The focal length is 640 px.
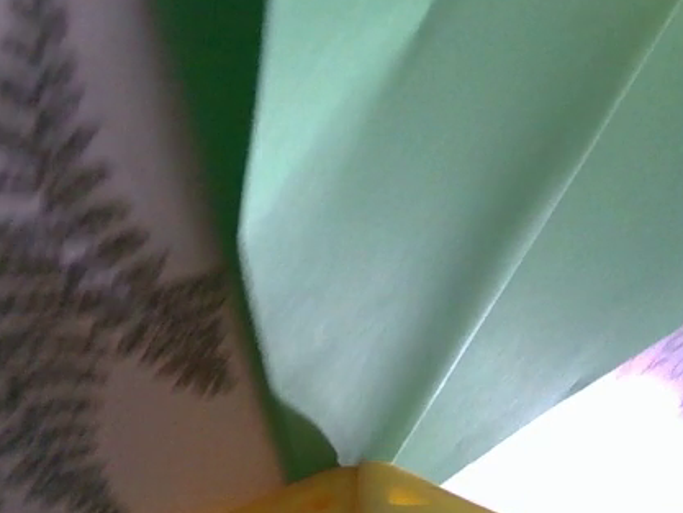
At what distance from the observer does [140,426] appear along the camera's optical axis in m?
0.068

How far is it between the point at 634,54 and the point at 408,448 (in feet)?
0.213

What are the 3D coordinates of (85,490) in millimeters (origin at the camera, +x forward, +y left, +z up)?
(68, 27, -25)

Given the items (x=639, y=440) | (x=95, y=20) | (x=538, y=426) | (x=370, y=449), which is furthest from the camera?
(x=639, y=440)

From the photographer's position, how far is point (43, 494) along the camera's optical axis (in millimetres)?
65

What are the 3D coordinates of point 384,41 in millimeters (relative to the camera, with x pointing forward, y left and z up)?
(63, -4, 21)

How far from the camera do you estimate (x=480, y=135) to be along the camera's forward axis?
7.6 cm

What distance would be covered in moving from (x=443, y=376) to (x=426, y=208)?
0.030 m

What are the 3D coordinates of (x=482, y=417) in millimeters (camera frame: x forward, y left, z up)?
(106, -24, -27)

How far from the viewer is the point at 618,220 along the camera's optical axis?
101mm

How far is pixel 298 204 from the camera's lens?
0.066 metres

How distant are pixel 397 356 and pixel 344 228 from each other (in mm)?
24

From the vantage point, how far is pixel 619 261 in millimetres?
108

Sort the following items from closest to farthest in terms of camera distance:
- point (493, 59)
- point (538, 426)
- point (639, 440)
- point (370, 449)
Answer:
point (493, 59) → point (370, 449) → point (538, 426) → point (639, 440)

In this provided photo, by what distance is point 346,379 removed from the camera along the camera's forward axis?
0.083 metres

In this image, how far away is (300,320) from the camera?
0.074 m

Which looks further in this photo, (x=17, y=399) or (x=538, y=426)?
(x=538, y=426)

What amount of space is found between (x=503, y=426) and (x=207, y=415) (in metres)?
0.060

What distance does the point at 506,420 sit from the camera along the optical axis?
11.1 cm

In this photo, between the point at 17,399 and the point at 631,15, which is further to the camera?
the point at 631,15

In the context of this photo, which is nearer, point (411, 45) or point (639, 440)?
point (411, 45)

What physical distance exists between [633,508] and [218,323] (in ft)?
0.508

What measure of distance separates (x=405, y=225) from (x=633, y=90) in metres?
0.040
